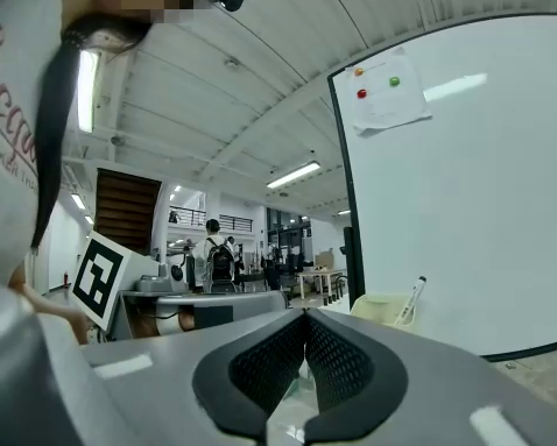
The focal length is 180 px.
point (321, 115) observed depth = 2045 mm
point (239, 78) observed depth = 1552 mm
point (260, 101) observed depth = 1871 mm
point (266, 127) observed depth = 2054 mm
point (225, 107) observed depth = 1941 mm
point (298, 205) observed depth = 4035 mm
